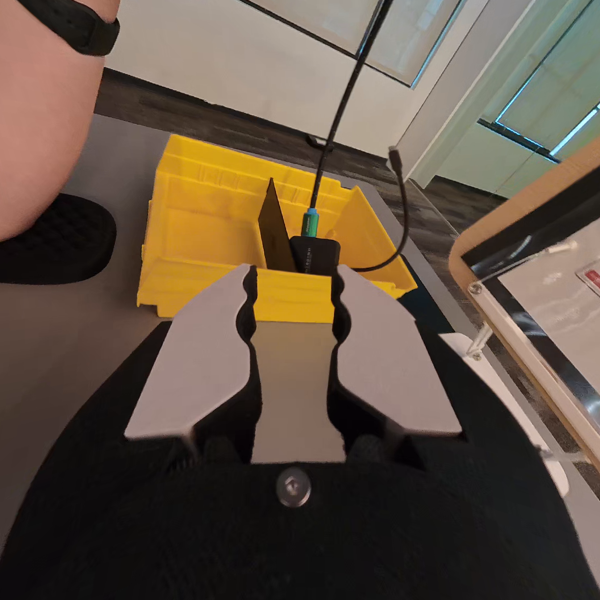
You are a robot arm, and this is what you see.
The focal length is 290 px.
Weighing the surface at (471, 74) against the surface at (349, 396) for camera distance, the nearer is the surface at (349, 396).
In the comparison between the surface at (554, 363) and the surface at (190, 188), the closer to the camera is the surface at (554, 363).
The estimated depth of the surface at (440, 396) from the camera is 7 centimetres.
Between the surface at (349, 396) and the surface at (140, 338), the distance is 27 centimetres.
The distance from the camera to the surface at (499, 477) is 6 centimetres.
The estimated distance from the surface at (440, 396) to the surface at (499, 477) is 2 centimetres.
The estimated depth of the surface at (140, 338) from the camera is 29 centimetres.
